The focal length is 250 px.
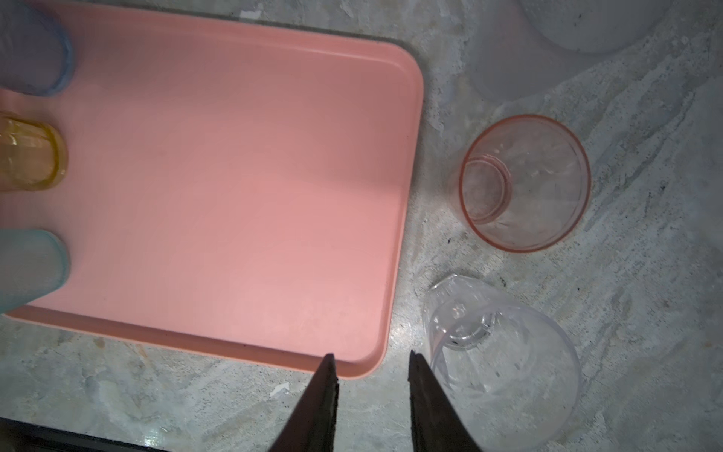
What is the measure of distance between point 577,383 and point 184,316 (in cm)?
36.5

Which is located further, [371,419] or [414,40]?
[371,419]

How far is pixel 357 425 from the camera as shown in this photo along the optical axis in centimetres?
24.8

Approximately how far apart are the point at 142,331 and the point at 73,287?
7.9cm

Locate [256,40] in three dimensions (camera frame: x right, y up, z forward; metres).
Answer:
(-0.096, 0.150, 0.221)

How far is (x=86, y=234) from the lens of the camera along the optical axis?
24.1cm

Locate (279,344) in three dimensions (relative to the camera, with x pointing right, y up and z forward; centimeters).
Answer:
(-8.3, -10.8, 24.3)

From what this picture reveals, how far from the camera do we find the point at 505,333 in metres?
0.234

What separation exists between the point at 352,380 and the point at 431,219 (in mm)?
162

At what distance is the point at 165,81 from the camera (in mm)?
227

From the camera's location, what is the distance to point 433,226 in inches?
9.08

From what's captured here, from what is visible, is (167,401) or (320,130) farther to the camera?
(167,401)

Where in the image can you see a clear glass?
(500,352)

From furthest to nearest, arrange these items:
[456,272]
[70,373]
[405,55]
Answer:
1. [70,373]
2. [456,272]
3. [405,55]

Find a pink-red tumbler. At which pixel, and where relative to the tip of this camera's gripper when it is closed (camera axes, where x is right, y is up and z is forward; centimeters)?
[524,184], offset (13.9, 8.3, 12.9)

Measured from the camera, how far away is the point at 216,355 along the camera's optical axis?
0.236 m

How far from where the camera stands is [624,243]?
22.6cm

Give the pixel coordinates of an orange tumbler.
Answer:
[31, 157]

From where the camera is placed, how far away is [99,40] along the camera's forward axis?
22.6 centimetres

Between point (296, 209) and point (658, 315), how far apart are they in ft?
1.121
